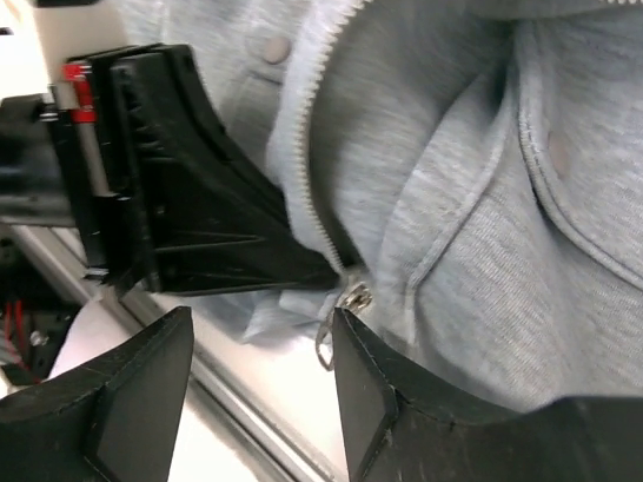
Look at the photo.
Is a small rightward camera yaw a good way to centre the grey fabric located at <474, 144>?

Yes.

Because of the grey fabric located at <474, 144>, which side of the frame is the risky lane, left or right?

Right.

